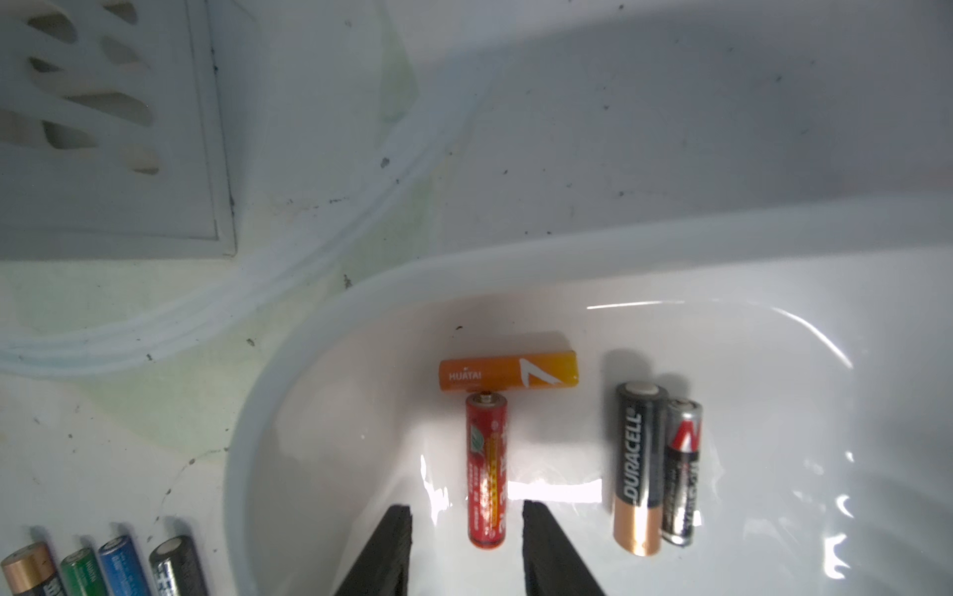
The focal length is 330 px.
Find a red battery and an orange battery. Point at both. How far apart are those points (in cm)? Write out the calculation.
Red battery: pixel (484, 404), depth ~ 10.9 cm
Orange battery: pixel (527, 371), depth ~ 10.8 cm
Offset across the image ~ 1.7 cm
Depth offset = 10.9 - 10.8 = 0.1 cm
Distance = sqrt(offset across the image**2 + depth offset**2) = sqrt(1.7**2 + 0.1**2) = 1.7 cm
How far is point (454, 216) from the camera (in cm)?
10.7
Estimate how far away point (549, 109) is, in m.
0.10
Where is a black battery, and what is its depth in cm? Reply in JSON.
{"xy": [173, 559], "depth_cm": 14.7}
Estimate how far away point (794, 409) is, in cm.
9.9
